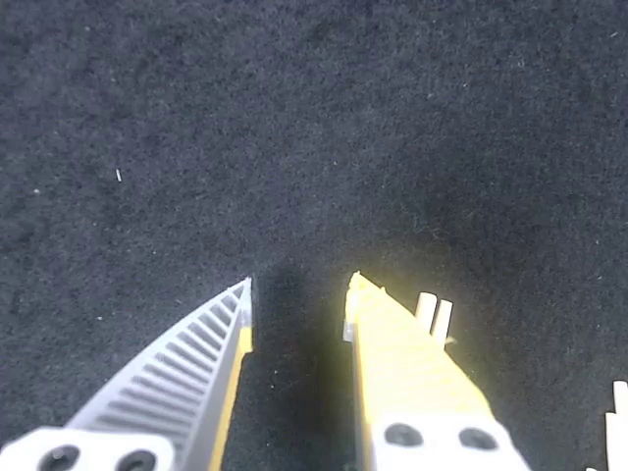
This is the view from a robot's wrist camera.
Need depth of the spot at x=258, y=54 from the camera. Round it.
Answer:
Approx. 13 cm.
How much distance separates the camera from the spot at x=324, y=392? Round it.
Answer:
Approx. 14 cm.
When you look at this photo, can you tell me which of the two, the spot at x=149, y=309 or the spot at x=190, y=346, is positioned farther away from the camera that took it?
Answer:
The spot at x=149, y=309.
how far is it the spot at x=324, y=392 to the spot at x=368, y=76
Round it.
Answer:
Approx. 10 cm.
